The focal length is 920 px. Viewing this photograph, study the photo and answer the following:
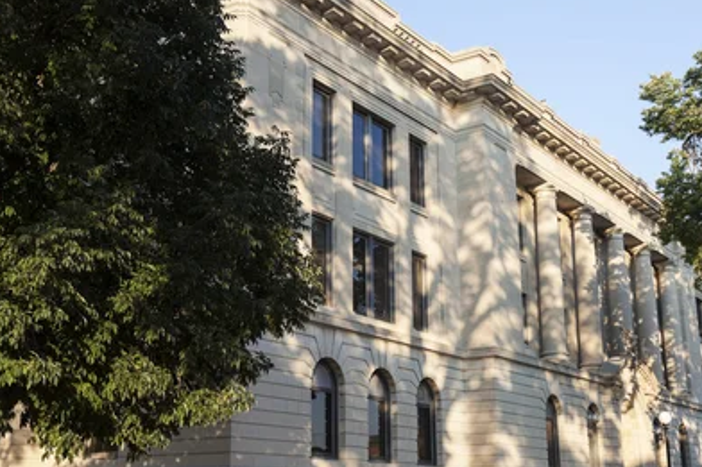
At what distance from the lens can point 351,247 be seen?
2930 cm

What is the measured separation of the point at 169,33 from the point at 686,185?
903 inches

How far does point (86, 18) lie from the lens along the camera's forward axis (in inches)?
533

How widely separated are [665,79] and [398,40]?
9.69 m

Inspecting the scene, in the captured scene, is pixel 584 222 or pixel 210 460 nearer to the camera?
pixel 210 460

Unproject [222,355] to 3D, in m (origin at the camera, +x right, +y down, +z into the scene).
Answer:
(-1.93, 1.84, 13.93)

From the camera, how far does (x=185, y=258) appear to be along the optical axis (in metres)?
13.7

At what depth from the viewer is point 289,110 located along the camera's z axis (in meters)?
27.3

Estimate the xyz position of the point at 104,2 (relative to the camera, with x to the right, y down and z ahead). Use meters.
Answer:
(-3.65, -3.42, 13.64)

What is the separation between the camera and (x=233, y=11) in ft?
86.0

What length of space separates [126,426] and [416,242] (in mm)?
20050

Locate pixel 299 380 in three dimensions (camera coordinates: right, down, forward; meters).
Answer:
(-1.41, 4.06, 25.51)

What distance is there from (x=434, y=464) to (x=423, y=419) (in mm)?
1525

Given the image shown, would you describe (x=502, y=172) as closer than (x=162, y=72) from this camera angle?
No

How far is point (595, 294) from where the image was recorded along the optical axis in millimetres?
43117

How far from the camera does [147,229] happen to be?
43.8ft

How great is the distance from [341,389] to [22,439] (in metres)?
9.44

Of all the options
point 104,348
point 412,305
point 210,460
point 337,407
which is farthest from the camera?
point 412,305

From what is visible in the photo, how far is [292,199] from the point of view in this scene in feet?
57.1

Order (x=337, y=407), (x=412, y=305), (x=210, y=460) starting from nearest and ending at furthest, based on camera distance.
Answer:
(x=210, y=460) → (x=337, y=407) → (x=412, y=305)

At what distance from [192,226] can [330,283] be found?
13.7 metres

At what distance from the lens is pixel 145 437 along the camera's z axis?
1372cm
